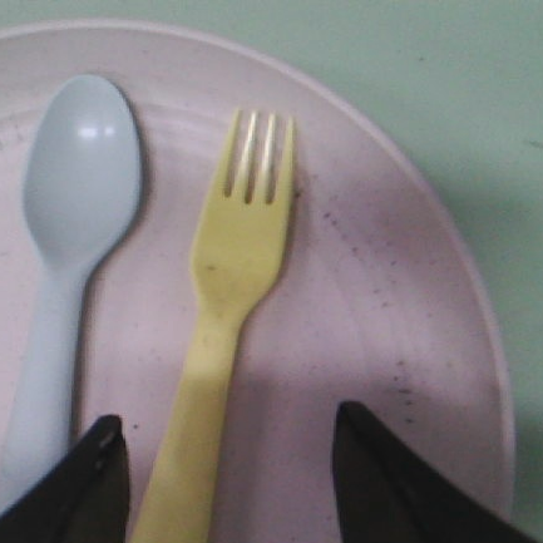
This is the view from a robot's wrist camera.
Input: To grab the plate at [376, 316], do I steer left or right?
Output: right
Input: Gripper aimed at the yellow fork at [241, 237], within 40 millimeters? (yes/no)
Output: yes
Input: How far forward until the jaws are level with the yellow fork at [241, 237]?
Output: 69 millimeters
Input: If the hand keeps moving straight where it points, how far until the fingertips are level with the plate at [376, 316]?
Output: 64 millimeters
